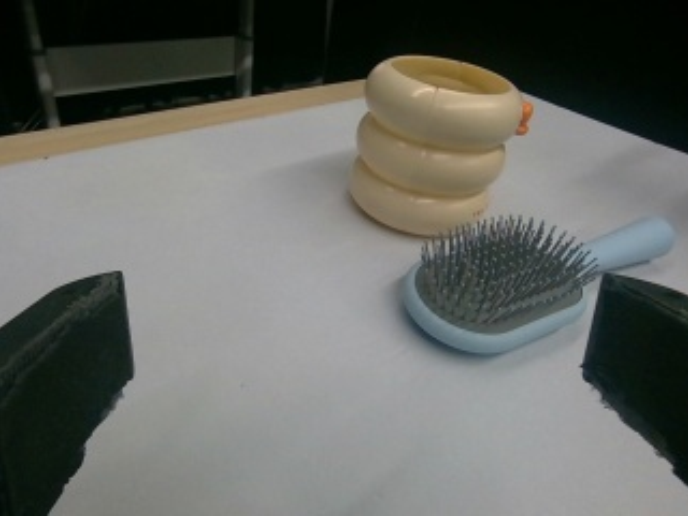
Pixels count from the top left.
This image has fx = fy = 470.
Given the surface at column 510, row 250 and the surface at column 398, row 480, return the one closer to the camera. the surface at column 398, row 480
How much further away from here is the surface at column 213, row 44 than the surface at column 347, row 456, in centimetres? about 150.8 cm
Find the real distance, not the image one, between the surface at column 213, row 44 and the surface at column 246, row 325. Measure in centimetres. about 173.5 cm
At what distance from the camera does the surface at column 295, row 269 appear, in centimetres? about 28.0 cm
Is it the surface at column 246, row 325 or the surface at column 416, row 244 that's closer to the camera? the surface at column 246, row 325
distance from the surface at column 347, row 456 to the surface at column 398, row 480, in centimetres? about 2.2 cm
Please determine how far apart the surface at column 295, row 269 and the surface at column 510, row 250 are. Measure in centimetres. about 12.3 cm
